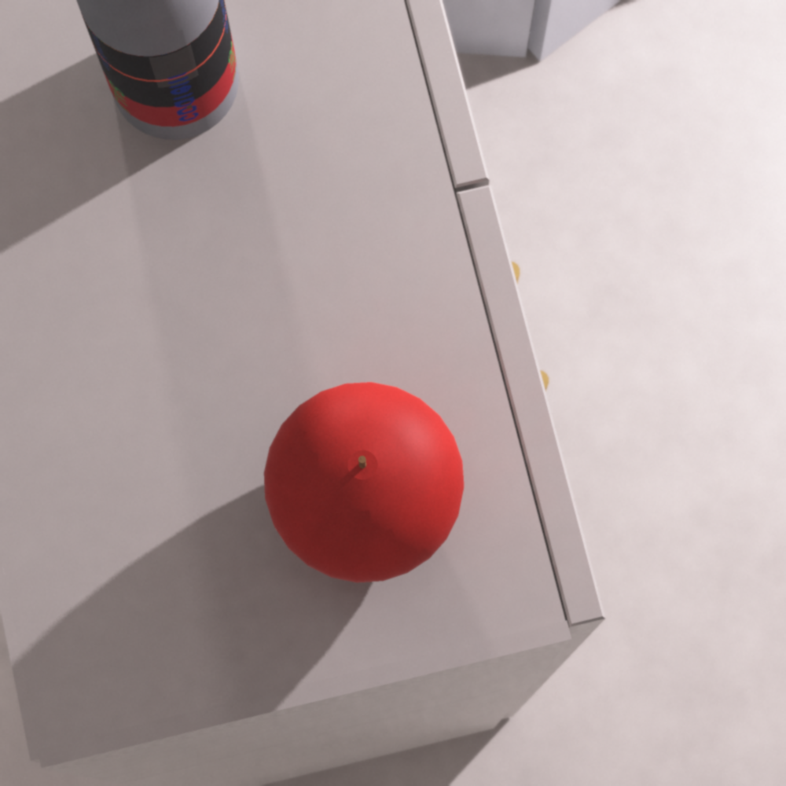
Which of the spot at (452, 1) or the spot at (164, 366) is the shorter distance from the camera?

spot at (164, 366)

From this vantage point, how far off is the spot at (247, 691) (inches)? Round it. Leave out the unit.

29

What's the length of the vector from the spot at (398, 355) to the spot at (452, 22) (inches)? Round it. Leave out the unit.

26

What's the 3D distance the spot at (452, 1) to the spot at (339, 618) (inches)? Round it. Leave out the unit.

28

Give me the depth of the spot at (400, 687). Measure in inches. Round it. Leave out the unit.

30

which is deeper the spot at (398, 355) or the spot at (452, 22)

spot at (452, 22)

how far the spot at (247, 691) from the spot at (164, 366)
Measure in inches. Round it. Leave out the unit.

5

